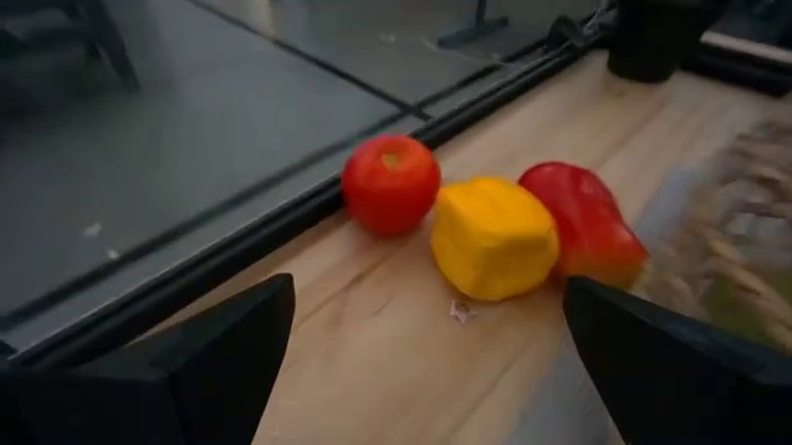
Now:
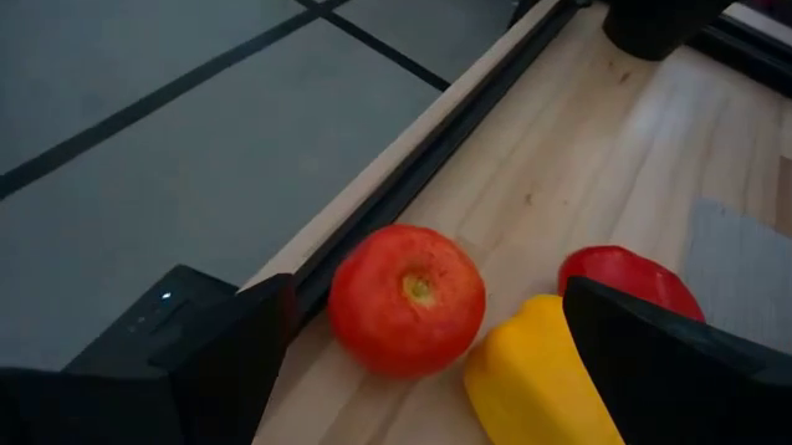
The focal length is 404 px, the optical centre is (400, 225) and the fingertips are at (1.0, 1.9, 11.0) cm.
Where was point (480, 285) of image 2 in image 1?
[434, 162]
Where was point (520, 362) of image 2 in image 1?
[454, 199]
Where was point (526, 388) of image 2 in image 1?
[455, 211]
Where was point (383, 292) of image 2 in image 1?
[369, 162]
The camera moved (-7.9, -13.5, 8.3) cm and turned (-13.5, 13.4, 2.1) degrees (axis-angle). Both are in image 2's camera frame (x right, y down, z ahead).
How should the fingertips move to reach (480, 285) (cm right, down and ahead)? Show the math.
Match in image 1: (434, 162)
Lens distortion: small
Corrected for the turn = (434, 162) rotated by (13.5, -13.4, -2.1) degrees = (333, 58)
Disparity in y = 58 − 285 = -227 px
Pixels from centre = 58 − 225 = -167 px
Depth = (focal length × move down − pixels from centre × move ahead) / disparity = (404 × (-13.5) − (-167) × 8.3) / (-227) = (-5454 − (-1386.1)) / (-227) = -4067.9 / (-227) = 17.9 cm
Right of the camera = (x − centre x) × depth / focal length = (480 − 400) × 17.9 / 404 = 3.5 cm
Down from the camera = (y − centre y) × depth / focal length = (285 − 225) × 17.9 / 404 = 2.7 cm
Offset = (right, down, depth) − fingertips = (3.5, 2.7, 17.9) − (1.0, 1.9, 11.0) = (2.5, 0.8, 6.9) cm
Between the fingers? no
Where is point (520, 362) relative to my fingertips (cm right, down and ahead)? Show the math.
Match in image 1: (454, 199)
Lens distortion: small
Corrected for the turn = (454, 199) rotated by (13.5, -13.4, -2.1) degrees = (356, 100)
Disparity in y = 100 − 362 = -262 px
Pixels from centre = 100 − 225 = -125 px
Depth = (focal length × move down − pixels from centre × move ahead) / disparity = (404 × (-13.5) − (-125) × 8.3) / (-262) = (-5454 − (-1037.5)) / (-262) = -4416.5 / (-262) = 16.9 cm
Right of the camera = (x − centre x) × depth / focal length = (520 − 400) × 16.9 / 404 = 5.0 cm
Down from the camera = (y − centre y) × depth / focal length = (362 − 225) × 16.9 / 404 = 5.7 cm
Offset = (right, down, depth) − fingertips = (5.0, 5.7, 16.9) − (1.0, 1.9, 11.0) = (4.0, 3.8, 5.9) cm
Between the fingers? no
